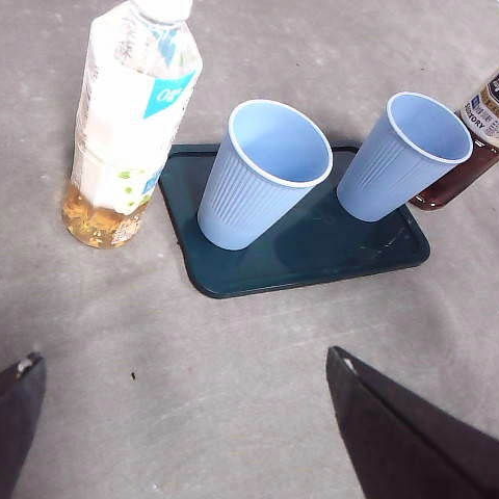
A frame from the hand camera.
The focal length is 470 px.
Q1. hmm, the jasmine tea bottle at (129,115)... left of my hand or right?
A1. left

Q2. What's the along-axis gap between the gripper tips and the jasmine tea bottle at (129,115) in mm?
A2. 162

Q3. From the camera's perspective on the wrist, up or down to point at the jasmine tea bottle at (129,115)?
A3. up

